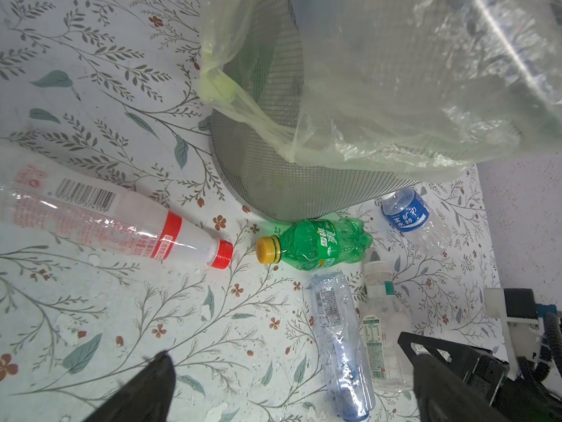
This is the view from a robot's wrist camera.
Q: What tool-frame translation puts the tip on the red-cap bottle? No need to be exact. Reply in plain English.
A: About 16 centimetres left, 0 centimetres up and 12 centimetres forward.
